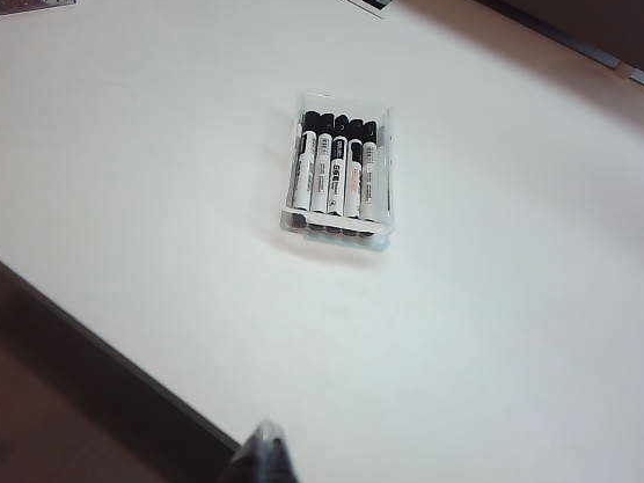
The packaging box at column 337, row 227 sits 47.5 cm from the camera.
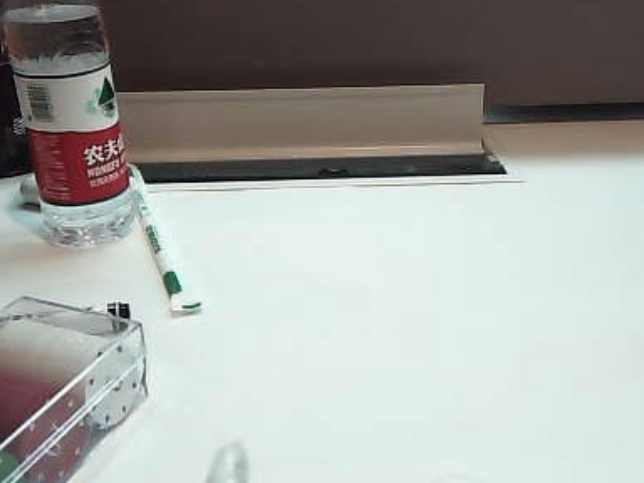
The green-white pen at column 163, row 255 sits 50.7 cm from the camera.
